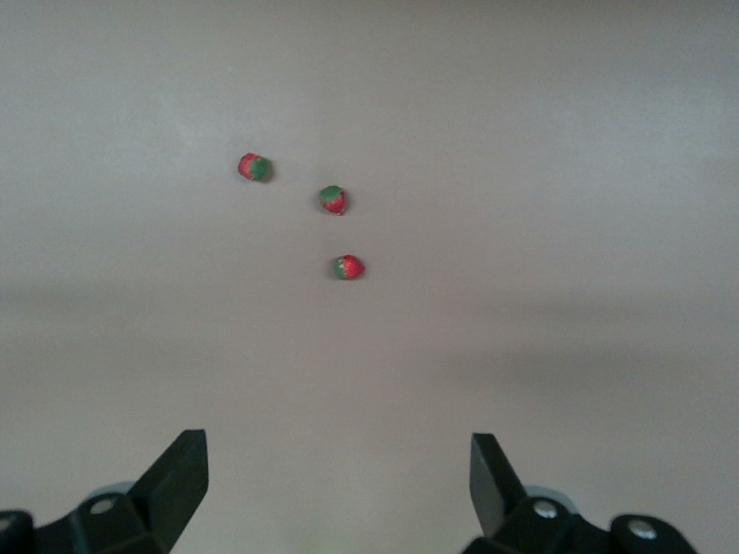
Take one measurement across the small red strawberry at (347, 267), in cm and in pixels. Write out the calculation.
Physical span ≈ 3.8 cm
Edge pixels: (334, 267), (364, 267)
Apparent span = 364 − 334 = 30 px
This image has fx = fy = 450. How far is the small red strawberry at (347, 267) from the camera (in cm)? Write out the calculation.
Distance = focal length × physical span / apparent span = 450 × 3.8 / 30 = 57.0 cm
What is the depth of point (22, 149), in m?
0.553
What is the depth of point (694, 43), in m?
0.518
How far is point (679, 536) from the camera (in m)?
0.096
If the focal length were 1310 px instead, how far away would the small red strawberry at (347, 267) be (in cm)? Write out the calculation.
Distance = focal length × physical span / apparent span = 1310 × 3.8 / 30 = 165.9 cm
